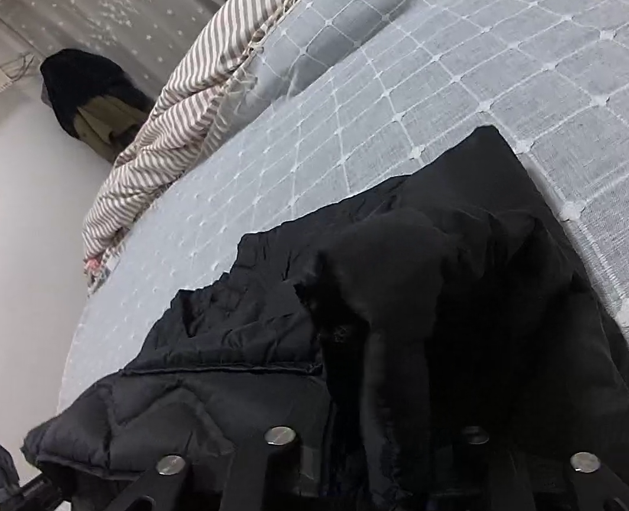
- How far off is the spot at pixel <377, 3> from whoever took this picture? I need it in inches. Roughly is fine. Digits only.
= 21
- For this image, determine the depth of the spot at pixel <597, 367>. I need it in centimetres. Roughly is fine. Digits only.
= 10
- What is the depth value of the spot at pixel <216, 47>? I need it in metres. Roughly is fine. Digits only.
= 0.71
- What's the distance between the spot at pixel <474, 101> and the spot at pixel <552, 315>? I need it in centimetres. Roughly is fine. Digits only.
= 23
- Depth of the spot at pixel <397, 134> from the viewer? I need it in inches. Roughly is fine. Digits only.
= 13
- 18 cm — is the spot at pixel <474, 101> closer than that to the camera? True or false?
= false
